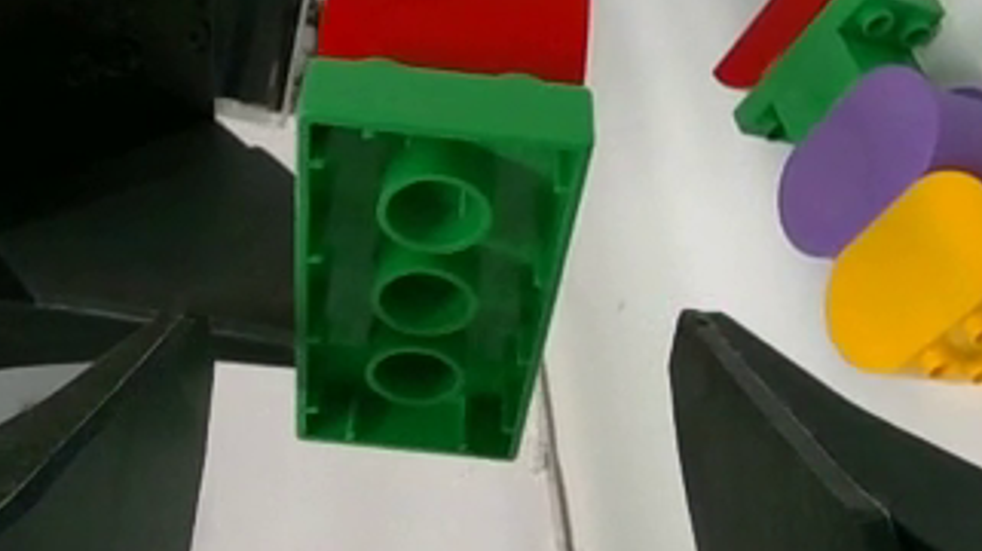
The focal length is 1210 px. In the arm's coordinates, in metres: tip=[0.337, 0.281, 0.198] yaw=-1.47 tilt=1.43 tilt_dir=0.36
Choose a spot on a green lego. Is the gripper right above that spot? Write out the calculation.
Green lego: pixel (435, 176)
Going straight down, the gripper lands at: (449, 338)
Error right in the picture ≈ 0.020 m
Error up in the picture ≈ 0.012 m
Picture right, in the arm's axes = (cos(yaw), sin(yaw)) = (cos(-1.47), sin(-1.47)) = (0.101, -0.995)
Picture up, in the arm's axes = (-sin(yaw), cos(yaw)) = (0.995, 0.101)
Move = error right · picture right + error up · picture up = 0.020 · (0.101, -0.995) + 0.012 · (0.995, 0.101) = (0.014, -0.019) m
Target = tip + move = (0.337, 0.281) + (0.014, -0.019) = (0.351, 0.262) m
Length of the move = √(0.014² + (-0.019)²) = 0.024 m
Lined up (within 0.02 m)? 0.024 ≥ 0.02, so no
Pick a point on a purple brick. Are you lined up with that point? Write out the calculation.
Purple brick: pixel (900, 130)
Going straight down, the gripper lands at: (449, 338)
Error right in the picture ≈ -0.066 m, after correcting for the viewing angle (in raw pixels, the point is right of the landing spot)
Error up in the picture ≈ 0.098 m
Picture right, in the arm's axes = (cos(yaw), sin(yaw)) = (cos(-1.47), sin(-1.47)) = (0.101, -0.995)
Picture up, in the arm's axes = (-sin(yaw), cos(yaw)) = (0.995, 0.101)
Move = error right · picture right + error up · picture up = -0.066 · (0.101, -0.995) + 0.098 · (0.995, 0.101) = (0.091, 0.076) m
Target = tip + move = (0.337, 0.281) + (0.091, 0.076) = (0.428, 0.357) m
Length of the move = √(0.091² + 0.076²) = 0.119 m
Lined up (within 0.02 m)? 0.119 ≥ 0.02, so no
